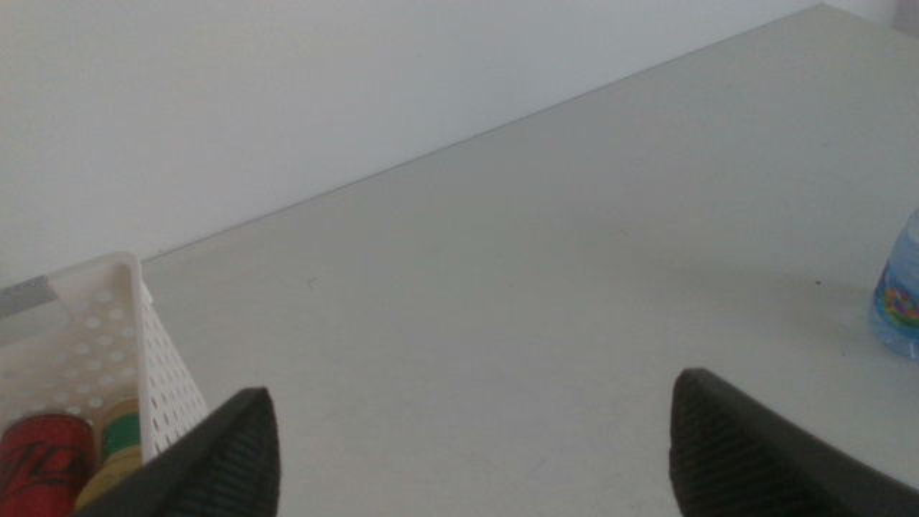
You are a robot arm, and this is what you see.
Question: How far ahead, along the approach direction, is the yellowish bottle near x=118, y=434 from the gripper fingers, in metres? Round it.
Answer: Approximately 0.24 m.

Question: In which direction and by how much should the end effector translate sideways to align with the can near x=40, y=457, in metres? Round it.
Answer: Left: 0.26 m.

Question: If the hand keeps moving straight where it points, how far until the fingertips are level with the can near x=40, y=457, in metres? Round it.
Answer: Approximately 0.22 m.

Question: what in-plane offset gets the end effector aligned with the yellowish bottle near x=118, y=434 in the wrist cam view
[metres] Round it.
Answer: Left: 0.22 m, down: 0.18 m.

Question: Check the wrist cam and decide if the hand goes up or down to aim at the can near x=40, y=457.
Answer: Down.

